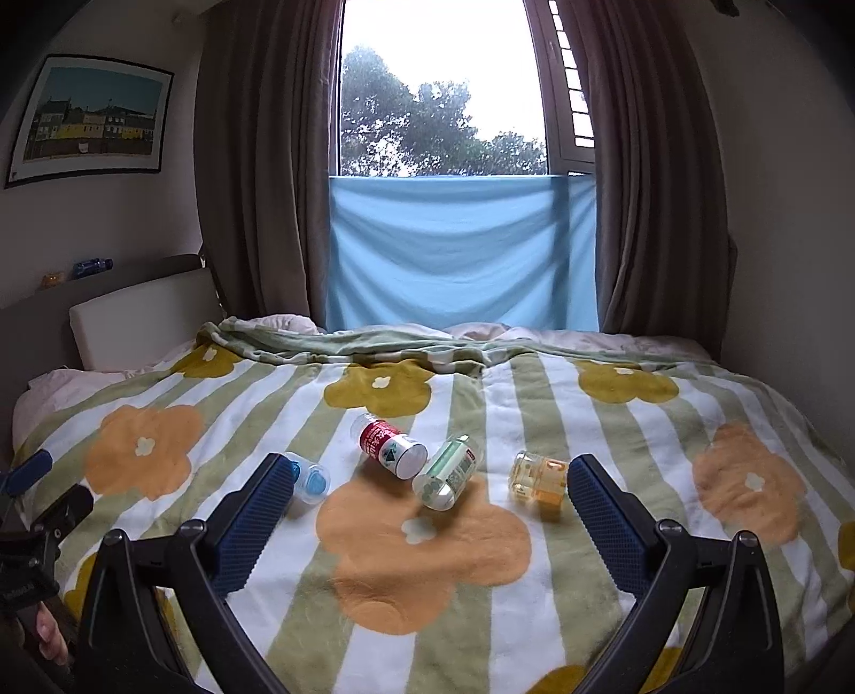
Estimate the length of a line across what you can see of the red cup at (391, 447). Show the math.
Physical span ≈ 5.7 cm
Edges: (380, 465), (401, 432)
Apparent span = √((401 − 380)² + (465 − 432)²) = 39 px
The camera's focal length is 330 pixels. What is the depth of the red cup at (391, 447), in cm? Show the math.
Distance = focal length × physical span ÷ apparent span = 330 × 5.7 ÷ 39 = 48.2 cm
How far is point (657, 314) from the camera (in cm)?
98.5
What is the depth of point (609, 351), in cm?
86.0
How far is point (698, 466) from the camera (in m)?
0.383
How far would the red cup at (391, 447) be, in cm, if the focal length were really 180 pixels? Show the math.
Distance = focal length × physical span ÷ apparent span = 180 × 5.7 ÷ 39 = 26.3 cm
